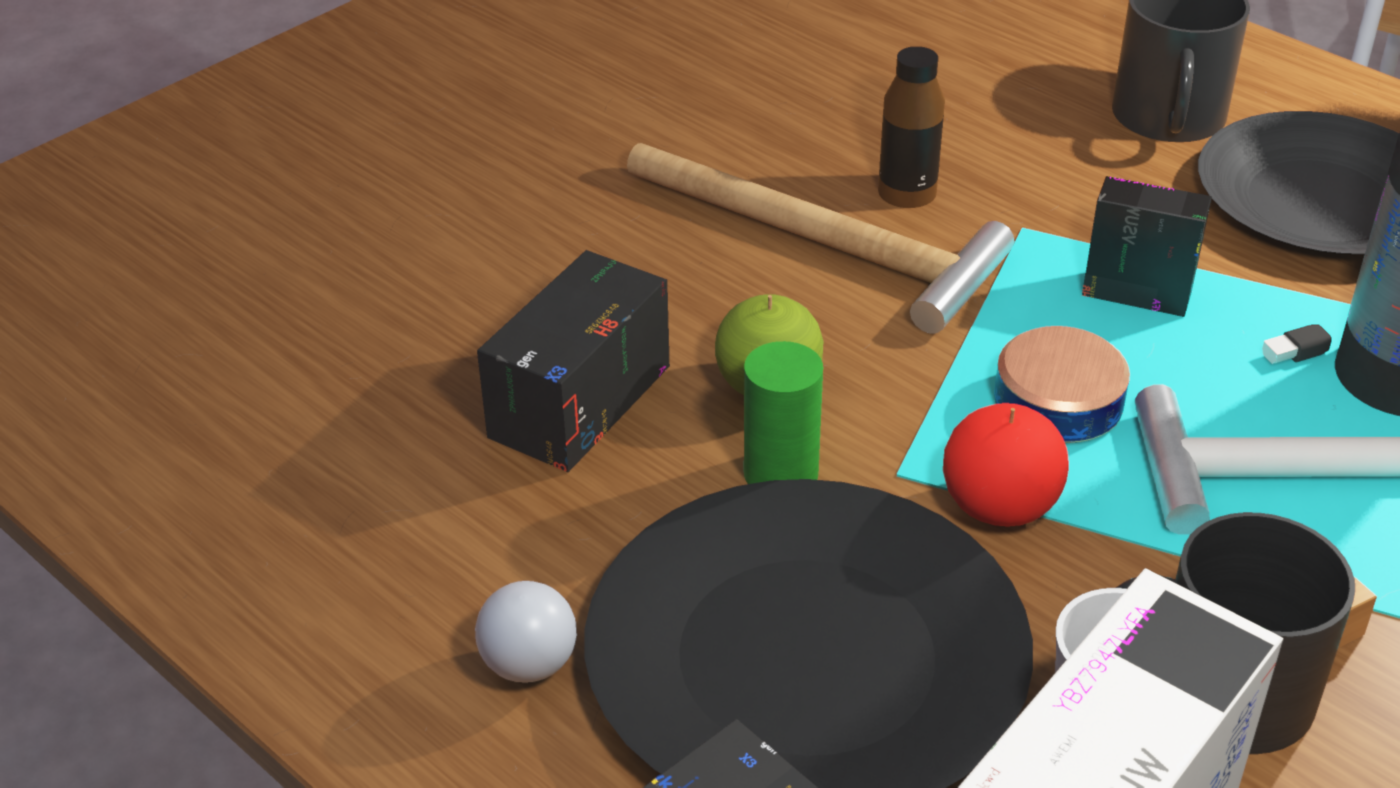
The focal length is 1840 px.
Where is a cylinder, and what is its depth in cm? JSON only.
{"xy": [782, 412], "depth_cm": 110.7}
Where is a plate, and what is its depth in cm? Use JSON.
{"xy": [1301, 176], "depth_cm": 140.9}
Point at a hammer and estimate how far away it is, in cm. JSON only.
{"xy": [1241, 458], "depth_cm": 114.5}
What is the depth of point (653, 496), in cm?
115.8
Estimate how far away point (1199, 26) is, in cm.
147.9
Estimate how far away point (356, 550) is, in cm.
112.5
